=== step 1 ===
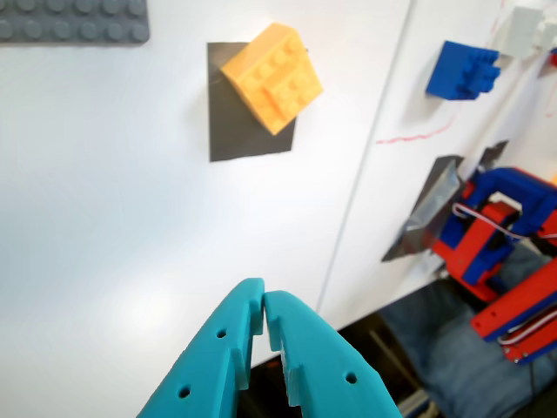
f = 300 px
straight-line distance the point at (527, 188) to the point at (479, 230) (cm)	4.7
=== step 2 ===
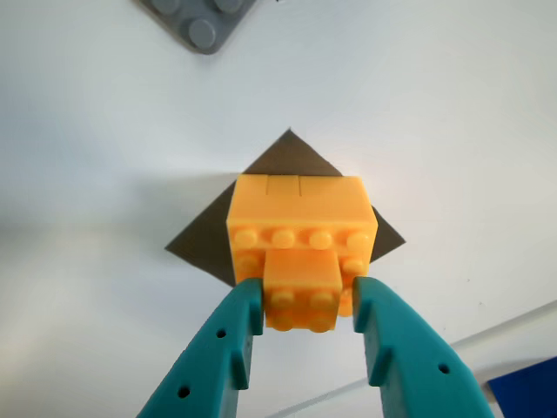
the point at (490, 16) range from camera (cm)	6.0
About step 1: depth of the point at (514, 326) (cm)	25.4
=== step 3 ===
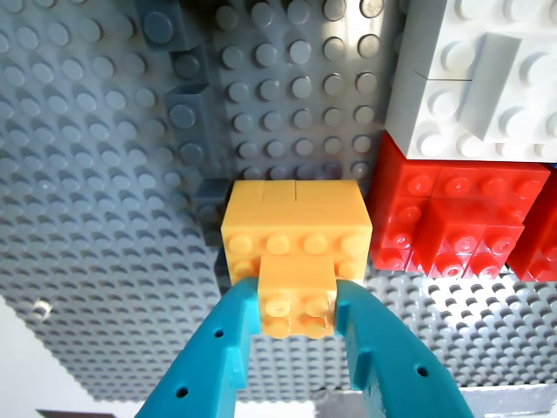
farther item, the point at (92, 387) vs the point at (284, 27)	point at (92, 387)
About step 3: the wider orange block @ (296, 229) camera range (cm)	6.9
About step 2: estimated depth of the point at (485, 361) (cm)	12.6
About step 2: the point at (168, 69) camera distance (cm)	6.6
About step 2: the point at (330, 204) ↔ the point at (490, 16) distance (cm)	4.9
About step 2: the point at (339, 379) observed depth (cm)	14.0
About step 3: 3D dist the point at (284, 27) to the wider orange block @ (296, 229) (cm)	4.5
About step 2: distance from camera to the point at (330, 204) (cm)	7.2
